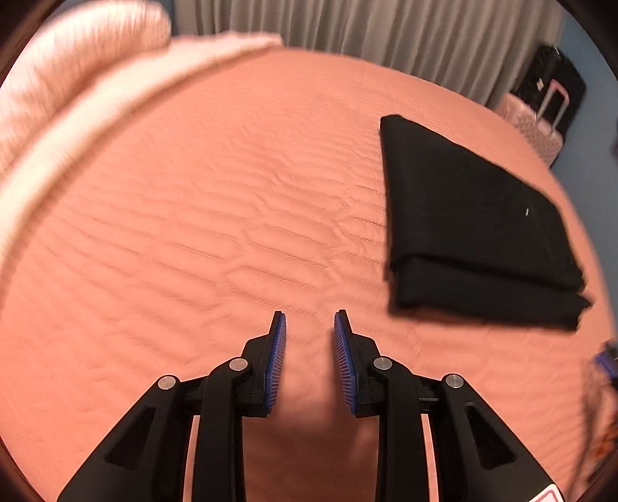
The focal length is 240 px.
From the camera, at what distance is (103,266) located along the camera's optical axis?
13.5cm

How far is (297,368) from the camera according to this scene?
118mm

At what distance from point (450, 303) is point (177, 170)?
25.6 centimetres

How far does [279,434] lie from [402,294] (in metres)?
0.108

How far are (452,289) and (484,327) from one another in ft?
0.135

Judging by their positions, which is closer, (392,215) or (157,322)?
(157,322)

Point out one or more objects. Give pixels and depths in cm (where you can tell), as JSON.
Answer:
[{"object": "black pants", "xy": [471, 228], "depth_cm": 17.4}, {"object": "pink suitcase", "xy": [540, 123]}, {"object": "salmon bedspread", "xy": [216, 216], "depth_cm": 16.8}]

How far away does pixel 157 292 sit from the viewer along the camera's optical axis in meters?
0.131

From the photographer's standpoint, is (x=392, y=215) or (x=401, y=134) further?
(x=401, y=134)

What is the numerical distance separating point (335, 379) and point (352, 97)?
43.1 centimetres

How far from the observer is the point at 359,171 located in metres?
0.214

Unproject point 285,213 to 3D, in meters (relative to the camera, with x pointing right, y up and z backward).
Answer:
(-0.018, 0.038, -0.175)

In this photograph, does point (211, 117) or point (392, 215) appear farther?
point (211, 117)

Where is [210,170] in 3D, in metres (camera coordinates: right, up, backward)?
(-0.091, 0.087, -0.197)

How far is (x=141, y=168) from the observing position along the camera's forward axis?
19.7 centimetres

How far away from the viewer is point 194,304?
13.0 centimetres

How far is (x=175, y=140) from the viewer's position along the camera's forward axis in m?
0.227

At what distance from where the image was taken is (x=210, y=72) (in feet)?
1.352
